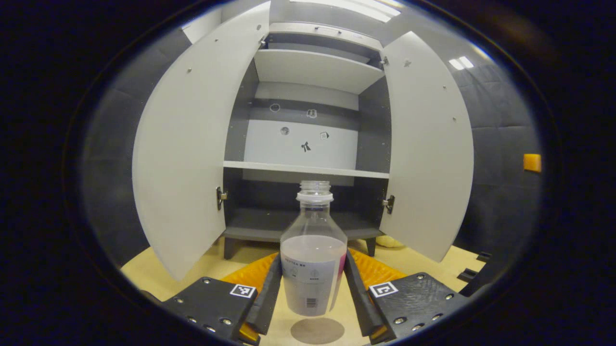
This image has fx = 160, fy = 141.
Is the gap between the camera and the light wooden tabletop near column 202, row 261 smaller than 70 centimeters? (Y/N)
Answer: Y
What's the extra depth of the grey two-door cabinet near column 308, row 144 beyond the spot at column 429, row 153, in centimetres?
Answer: around 39.3 centimeters
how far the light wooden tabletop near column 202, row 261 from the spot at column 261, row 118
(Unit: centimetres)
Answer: around 66.0 centimeters
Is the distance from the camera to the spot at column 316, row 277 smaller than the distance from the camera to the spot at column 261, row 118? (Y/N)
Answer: Y
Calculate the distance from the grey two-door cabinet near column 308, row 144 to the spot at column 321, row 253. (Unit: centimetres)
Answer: around 59.9 centimeters
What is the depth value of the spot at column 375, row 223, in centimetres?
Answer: around 45.1 centimeters
